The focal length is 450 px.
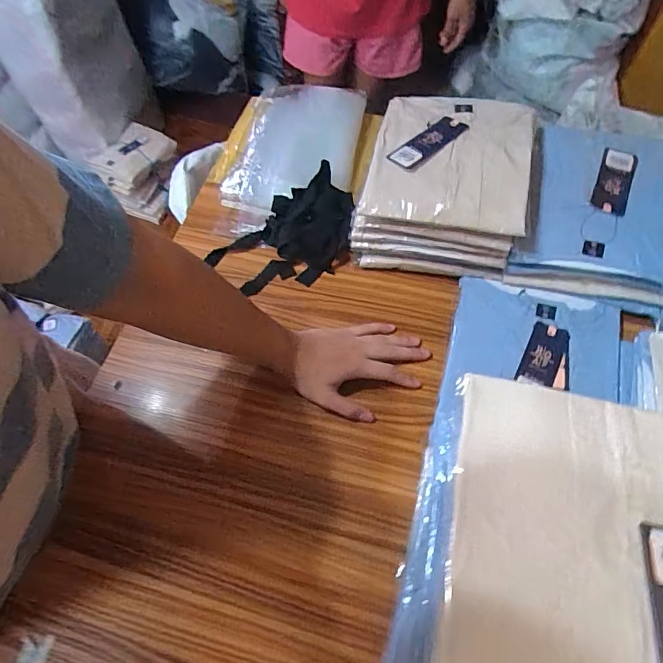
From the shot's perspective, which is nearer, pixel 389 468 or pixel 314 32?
pixel 389 468

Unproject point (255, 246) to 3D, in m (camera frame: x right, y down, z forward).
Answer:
(-0.117, -0.131, 0.699)

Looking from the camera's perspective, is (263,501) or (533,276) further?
(533,276)

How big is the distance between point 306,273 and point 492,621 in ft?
1.63

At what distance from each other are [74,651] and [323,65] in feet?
4.49

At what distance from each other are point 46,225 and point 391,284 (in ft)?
1.50

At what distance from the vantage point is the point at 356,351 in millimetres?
581

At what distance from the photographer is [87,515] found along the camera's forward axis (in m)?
0.53

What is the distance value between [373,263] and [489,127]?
0.803 feet

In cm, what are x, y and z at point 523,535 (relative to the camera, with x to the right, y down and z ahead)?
(13.3, 14.1, 31.4)

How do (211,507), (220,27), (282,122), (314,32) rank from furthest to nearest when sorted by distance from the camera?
(220,27)
(314,32)
(282,122)
(211,507)

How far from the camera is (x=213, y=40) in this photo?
73.42 inches

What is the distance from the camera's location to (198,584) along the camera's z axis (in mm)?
496

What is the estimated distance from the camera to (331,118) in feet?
2.54

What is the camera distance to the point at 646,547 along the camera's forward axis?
302mm

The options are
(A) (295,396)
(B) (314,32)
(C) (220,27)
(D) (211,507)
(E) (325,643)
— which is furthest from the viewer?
(C) (220,27)

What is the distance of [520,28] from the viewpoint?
4.092 ft

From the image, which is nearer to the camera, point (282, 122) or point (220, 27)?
point (282, 122)

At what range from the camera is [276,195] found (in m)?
0.71

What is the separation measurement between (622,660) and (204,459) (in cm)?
44.2

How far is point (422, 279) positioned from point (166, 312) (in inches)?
14.86

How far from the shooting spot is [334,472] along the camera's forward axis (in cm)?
54.8

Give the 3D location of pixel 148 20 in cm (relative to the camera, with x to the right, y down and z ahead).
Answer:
(-70.4, -119.4, 174.6)
